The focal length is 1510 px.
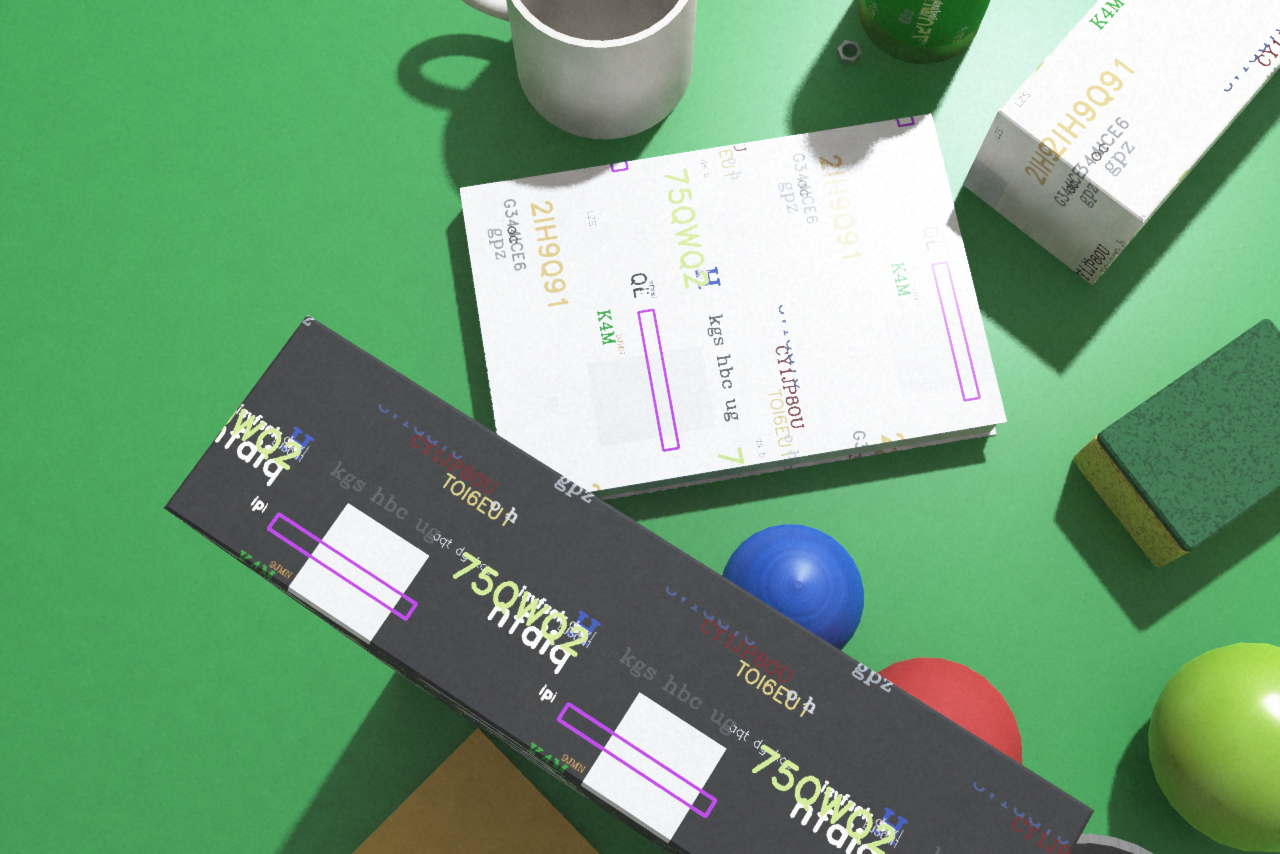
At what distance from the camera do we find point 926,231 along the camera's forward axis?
643 millimetres

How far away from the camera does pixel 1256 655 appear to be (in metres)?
0.56

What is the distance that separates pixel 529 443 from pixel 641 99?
0.515ft

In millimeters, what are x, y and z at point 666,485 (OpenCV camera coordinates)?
(11, 24, 633)

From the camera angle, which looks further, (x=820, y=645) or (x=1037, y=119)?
(x=1037, y=119)

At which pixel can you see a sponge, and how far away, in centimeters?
[1194, 449], 59.6 centimeters

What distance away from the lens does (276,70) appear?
68.6cm

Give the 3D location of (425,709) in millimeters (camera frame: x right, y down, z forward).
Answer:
(-87, 114, 610)

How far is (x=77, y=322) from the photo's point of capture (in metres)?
0.65

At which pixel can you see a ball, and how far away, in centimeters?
[802,579], 56.7 centimeters

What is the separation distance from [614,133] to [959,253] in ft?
0.53

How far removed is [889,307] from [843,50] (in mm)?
133

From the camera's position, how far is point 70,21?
0.69 m

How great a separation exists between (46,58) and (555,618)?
1.641ft

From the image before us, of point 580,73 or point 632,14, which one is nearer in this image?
point 580,73

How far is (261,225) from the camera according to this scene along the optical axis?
2.186ft

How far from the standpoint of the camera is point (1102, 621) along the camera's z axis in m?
0.62

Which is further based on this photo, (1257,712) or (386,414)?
(1257,712)

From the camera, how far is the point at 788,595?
1.855 feet
